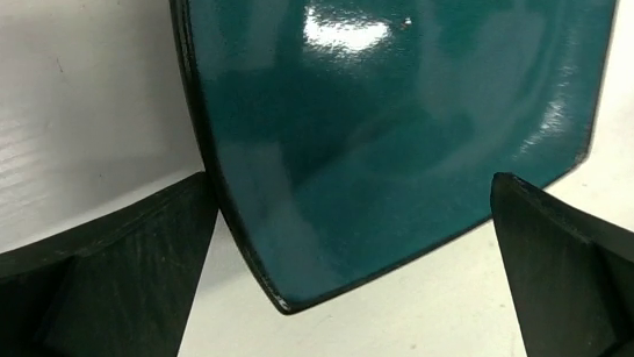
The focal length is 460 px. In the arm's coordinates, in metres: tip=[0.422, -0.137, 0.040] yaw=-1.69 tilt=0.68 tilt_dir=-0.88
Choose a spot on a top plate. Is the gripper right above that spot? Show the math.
Top plate: at (391, 56)
Spot straight below the gripper: (325, 154)
Gap right in the image ≈ 0.031 m
Gap up in the image ≈ 0.032 m
Image right, in the arm's axes = (cos(yaw), sin(yaw)) = (cos(-1.69), sin(-1.69)) = (-0.119, -0.993)
Image up, in the arm's axes = (-sin(yaw), cos(yaw)) = (0.993, -0.119)
Move = gap right × image right + gap up × image up = 0.031 × (-0.119, -0.993) + 0.032 × (0.993, -0.119) = (0.028, -0.035) m
New position = tip + move = (0.422, -0.137) + (0.028, -0.035) = (0.450, -0.172) m
Distance to move = √(0.028² + (-0.035)²) = 0.045 m
Lined up (within 0.02 m)? 0.045 ≥ 0.02, so no
